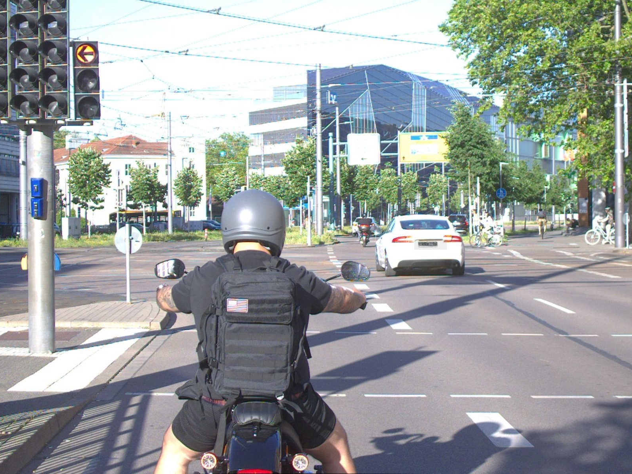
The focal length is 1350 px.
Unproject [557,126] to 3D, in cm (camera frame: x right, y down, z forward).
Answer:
(1248, -564, 6999)

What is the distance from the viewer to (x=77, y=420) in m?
9.59

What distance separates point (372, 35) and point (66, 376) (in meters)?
19.5

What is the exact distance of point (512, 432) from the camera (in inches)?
376

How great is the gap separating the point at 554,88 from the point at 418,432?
203ft

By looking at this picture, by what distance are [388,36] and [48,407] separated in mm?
24993

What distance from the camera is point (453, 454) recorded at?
8.67 meters

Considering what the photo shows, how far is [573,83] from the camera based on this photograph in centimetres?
6538

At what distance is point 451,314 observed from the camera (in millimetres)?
20324

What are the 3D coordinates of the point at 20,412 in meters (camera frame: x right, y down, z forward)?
(-2.10, 1.24, 9.59)

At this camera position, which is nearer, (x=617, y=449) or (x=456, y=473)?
(x=456, y=473)

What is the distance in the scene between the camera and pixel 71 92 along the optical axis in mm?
13731

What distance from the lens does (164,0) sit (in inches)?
1204

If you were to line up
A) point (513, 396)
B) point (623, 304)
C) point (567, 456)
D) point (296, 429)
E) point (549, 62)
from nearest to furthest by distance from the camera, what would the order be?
point (296, 429) < point (567, 456) < point (513, 396) < point (623, 304) < point (549, 62)

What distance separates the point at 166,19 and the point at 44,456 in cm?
2047

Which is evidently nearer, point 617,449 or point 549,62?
point 617,449

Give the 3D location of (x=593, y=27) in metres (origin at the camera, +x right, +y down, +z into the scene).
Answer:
(12.76, -9.59, 62.38)

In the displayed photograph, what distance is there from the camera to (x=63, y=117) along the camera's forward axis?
13719 mm

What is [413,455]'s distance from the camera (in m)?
8.62

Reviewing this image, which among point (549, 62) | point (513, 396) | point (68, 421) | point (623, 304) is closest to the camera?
point (68, 421)

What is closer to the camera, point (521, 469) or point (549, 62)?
point (521, 469)

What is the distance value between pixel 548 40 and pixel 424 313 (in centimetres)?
4468

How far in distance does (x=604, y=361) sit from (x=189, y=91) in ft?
101
